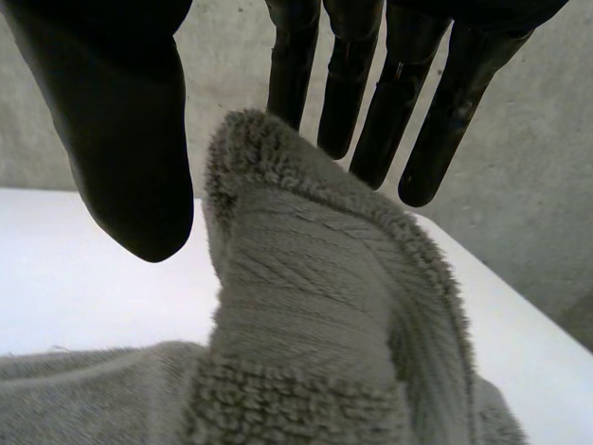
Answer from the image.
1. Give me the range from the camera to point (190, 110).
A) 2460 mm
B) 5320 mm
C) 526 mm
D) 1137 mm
C
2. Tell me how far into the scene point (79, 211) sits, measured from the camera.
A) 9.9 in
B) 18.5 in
B
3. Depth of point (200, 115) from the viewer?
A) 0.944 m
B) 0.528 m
B
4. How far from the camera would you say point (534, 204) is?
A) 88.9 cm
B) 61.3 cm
B
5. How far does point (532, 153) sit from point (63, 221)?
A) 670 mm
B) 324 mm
A
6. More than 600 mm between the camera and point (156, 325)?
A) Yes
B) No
B
